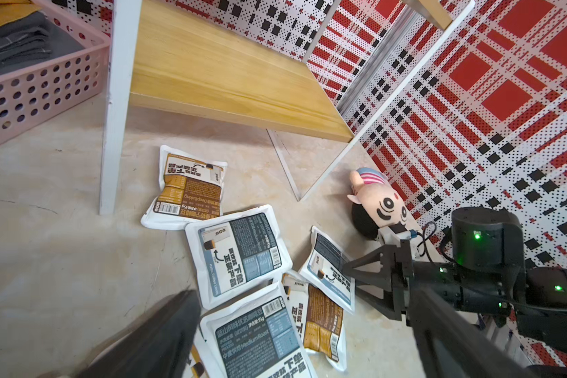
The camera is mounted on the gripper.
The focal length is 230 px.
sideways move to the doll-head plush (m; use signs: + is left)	-0.143
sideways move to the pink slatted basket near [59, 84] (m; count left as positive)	0.296
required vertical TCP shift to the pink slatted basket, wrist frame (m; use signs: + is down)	-0.052
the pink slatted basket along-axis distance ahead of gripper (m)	0.230
